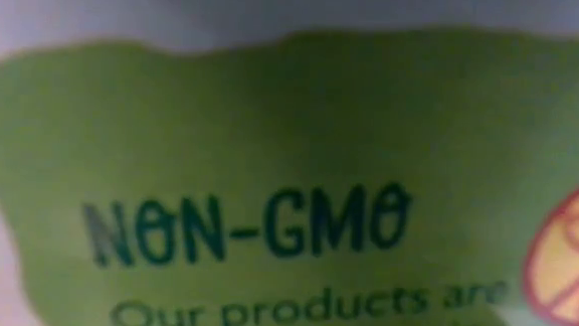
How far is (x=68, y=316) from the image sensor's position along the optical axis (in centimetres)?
3.5

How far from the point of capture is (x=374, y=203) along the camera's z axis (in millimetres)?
49

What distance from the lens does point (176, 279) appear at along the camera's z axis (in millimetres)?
50

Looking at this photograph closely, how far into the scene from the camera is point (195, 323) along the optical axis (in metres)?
0.052

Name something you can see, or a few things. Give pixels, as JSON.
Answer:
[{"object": "cereal box", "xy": [257, 183]}]

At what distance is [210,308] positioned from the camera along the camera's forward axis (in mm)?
52

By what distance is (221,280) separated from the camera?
50mm

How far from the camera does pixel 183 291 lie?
0.166ft
